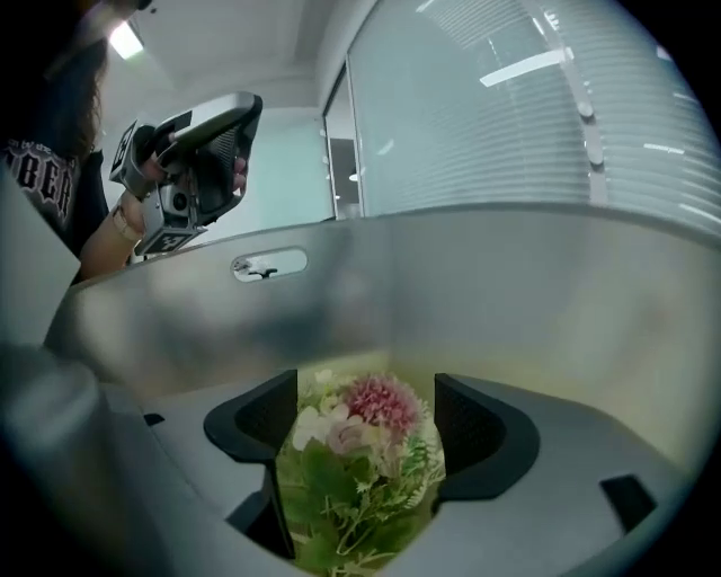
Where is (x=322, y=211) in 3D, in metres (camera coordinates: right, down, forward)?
(-0.449, -0.905, 1.844)

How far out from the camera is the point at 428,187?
21.77 inches

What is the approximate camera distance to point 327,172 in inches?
67.90

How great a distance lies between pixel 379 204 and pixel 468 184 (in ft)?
1.88

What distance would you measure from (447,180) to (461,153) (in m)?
0.10

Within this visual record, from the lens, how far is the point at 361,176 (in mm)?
1004

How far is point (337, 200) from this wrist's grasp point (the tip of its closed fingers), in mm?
2041

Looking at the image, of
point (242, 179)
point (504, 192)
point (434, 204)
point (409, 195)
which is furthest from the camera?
point (409, 195)

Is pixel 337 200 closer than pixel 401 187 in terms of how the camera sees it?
No

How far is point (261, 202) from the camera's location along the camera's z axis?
5.180 ft

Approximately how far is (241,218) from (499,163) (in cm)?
211.5

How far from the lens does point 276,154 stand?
1469mm

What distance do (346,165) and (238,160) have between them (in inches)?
80.46

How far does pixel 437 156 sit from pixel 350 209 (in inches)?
59.72

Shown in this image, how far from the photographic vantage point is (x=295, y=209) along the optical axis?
1.73 meters

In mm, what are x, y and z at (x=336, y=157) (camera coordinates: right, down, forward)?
(-289, -1515, 1655)

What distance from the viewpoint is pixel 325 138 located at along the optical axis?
157.5 centimetres

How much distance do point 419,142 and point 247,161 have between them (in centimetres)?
65.9

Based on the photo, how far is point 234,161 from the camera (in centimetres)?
12.4

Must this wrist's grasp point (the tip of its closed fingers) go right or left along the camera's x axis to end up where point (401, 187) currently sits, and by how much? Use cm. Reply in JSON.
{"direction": "right", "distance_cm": 18.8}

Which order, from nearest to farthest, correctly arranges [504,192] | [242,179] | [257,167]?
[242,179], [504,192], [257,167]

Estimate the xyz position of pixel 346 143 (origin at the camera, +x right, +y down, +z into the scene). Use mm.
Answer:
(-175, -1688, 1615)

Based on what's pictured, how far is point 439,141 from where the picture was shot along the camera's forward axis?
17.08 inches

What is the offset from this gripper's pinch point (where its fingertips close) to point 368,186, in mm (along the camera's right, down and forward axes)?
(52, -688, 849)

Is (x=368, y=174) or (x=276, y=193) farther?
(x=276, y=193)
